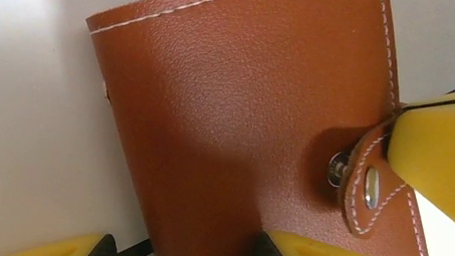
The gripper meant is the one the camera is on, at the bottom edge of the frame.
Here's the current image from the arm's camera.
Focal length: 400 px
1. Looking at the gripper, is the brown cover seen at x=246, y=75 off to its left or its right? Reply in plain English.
The answer is right.
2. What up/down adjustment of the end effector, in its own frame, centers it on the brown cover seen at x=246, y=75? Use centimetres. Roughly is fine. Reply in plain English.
Estimate: 4 cm up.
